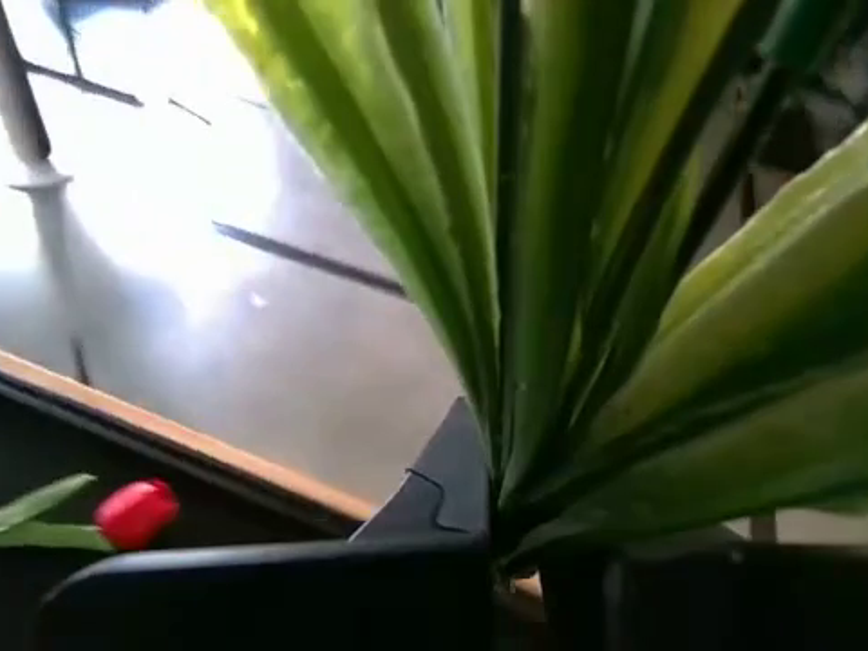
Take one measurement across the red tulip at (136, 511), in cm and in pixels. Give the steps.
Actual size ~ 4.0 cm
Edges: (116, 491), (157, 532)
Apparent size = sqrt((157 - 116)**2 + (532 - 491)**2) = 58 px
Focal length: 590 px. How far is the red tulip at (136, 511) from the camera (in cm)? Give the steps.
Distance from the camera = focal length * actual size / apparent size = 590 * 4.0 / 58 = 40.7 cm
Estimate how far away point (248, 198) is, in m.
2.360
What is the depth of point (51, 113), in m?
2.591
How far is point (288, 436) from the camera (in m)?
1.538
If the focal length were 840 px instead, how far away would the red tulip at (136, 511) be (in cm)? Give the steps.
Distance from the camera = focal length * actual size / apparent size = 840 * 4.0 / 58 = 57.9 cm
